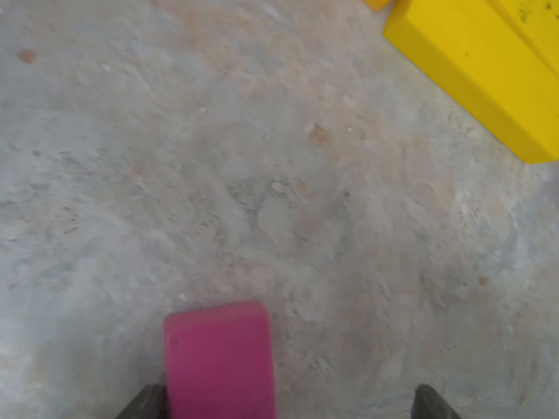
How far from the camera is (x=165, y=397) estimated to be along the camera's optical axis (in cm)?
9.3

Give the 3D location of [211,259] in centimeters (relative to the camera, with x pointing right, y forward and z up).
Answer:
(-2.1, 10.6, -1.5)

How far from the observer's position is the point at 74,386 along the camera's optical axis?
93mm

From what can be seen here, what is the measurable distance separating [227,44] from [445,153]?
0.311ft

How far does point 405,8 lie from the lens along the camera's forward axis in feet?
0.384

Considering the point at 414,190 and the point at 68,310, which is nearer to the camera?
the point at 68,310

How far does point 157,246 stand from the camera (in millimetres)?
101

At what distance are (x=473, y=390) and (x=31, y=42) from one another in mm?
192

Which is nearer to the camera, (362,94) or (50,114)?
(50,114)

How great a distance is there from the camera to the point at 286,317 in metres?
0.113

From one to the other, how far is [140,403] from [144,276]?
31mm

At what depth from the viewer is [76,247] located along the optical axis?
0.094m

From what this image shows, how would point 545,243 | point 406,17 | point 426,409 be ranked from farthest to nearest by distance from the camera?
point 545,243
point 406,17
point 426,409

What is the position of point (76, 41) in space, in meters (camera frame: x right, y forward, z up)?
(-0.057, 0.095, 0.044)

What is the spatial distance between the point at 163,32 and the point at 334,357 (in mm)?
114

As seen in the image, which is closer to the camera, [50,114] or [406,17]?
[50,114]

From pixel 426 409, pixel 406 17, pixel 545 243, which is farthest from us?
pixel 545 243

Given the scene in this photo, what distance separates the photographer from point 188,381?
8.8 centimetres

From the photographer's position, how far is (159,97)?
0.102 meters

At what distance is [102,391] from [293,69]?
0.109 meters

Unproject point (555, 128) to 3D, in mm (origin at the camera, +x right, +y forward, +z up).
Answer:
(116, 140, 32)

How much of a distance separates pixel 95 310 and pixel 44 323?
0.040 ft

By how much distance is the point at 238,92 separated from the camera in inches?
4.33
